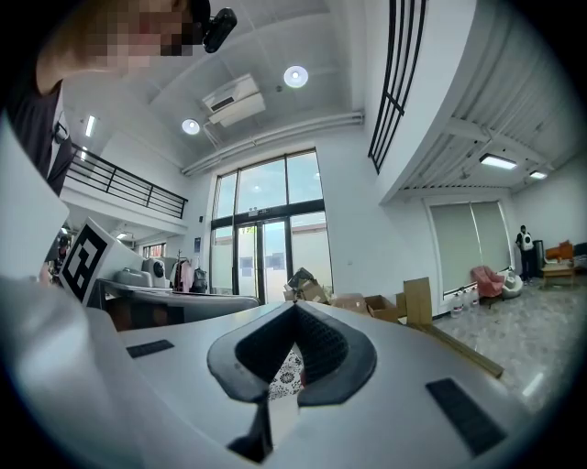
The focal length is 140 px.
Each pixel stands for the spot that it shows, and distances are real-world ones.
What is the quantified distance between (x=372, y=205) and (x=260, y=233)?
107.04 inches

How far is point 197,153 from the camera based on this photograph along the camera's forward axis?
171.47 inches

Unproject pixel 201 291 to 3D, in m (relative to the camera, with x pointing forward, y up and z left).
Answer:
(2.844, -1.405, 2.270)

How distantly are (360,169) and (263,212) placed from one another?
8.614 ft

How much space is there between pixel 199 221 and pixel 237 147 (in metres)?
2.51

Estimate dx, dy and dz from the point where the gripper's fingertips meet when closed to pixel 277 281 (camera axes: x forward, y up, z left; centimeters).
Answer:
(308.4, -108.9, 41.5)

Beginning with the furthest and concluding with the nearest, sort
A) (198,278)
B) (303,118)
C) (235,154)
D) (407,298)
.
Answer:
(235,154)
(303,118)
(198,278)
(407,298)

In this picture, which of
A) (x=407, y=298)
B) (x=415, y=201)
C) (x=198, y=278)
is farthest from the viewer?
(x=198, y=278)

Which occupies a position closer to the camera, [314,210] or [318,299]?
[318,299]

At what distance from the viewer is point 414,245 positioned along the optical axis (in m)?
2.30

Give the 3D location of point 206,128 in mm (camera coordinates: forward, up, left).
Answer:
(3129, 3141, 2631)

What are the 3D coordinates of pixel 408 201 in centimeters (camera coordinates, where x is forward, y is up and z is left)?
(248.3, 71.4, -246.2)

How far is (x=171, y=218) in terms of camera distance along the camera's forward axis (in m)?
3.42

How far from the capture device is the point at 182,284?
2.91 metres

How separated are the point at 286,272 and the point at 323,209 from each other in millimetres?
1699

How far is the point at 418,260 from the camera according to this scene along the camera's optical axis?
2220 millimetres

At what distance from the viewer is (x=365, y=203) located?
8.978ft

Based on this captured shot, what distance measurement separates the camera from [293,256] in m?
3.16

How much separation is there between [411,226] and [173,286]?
5.83 m

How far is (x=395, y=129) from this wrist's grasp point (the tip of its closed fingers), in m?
2.72

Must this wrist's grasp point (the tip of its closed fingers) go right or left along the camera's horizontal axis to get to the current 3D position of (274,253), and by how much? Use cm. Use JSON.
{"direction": "left", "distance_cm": 49.0}

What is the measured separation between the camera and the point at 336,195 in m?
2.97

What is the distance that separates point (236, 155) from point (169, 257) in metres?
4.00

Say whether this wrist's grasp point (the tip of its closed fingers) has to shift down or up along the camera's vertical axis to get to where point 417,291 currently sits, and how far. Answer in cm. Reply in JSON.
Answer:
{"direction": "down", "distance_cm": 107.2}

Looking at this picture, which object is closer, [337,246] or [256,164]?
[337,246]

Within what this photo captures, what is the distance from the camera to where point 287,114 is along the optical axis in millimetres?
3570

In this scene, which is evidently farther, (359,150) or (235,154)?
(235,154)
